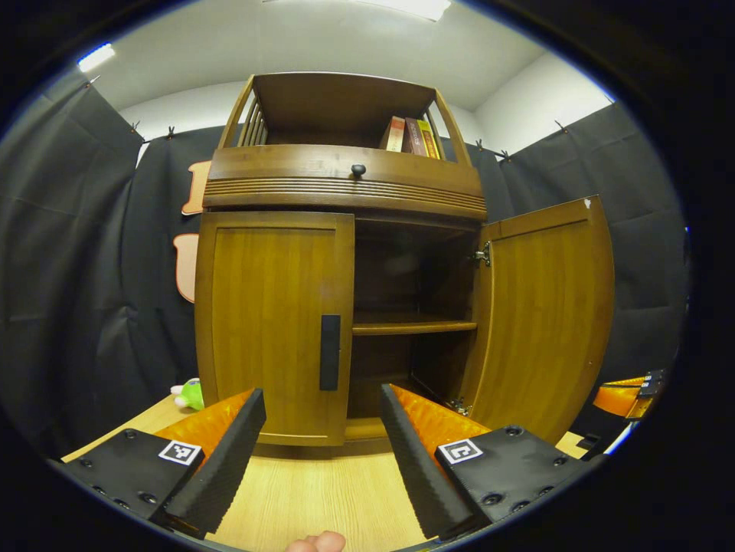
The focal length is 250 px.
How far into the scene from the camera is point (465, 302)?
534 millimetres

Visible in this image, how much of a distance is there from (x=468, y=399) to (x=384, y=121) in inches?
40.47

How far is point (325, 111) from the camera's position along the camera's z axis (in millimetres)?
699

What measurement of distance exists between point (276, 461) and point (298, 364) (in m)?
0.292

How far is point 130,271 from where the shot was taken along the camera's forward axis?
644mm

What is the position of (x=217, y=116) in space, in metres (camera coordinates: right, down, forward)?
(-0.875, -1.172, 1.014)

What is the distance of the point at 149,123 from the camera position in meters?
0.930

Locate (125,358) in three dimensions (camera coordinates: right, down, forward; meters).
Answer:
(-0.925, 0.378, 0.551)

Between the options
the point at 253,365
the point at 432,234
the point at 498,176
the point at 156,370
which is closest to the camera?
the point at 253,365

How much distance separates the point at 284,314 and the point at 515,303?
1.316ft

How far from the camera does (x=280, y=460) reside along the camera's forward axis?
36.6cm

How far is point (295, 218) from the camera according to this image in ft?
1.312

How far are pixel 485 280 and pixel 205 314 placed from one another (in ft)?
1.737

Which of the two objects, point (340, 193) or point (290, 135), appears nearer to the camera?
point (340, 193)

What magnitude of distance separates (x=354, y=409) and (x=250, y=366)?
14.22 inches

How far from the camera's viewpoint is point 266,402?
37.0 cm

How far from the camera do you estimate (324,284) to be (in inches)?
15.97

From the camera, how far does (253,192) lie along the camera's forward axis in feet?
1.239

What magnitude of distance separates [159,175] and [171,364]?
1.040m

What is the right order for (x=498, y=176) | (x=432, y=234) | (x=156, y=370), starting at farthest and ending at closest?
(x=498, y=176)
(x=156, y=370)
(x=432, y=234)

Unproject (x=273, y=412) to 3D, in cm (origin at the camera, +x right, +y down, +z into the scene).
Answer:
(-16.4, 29.5, 37.2)

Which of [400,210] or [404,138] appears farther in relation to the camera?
[404,138]
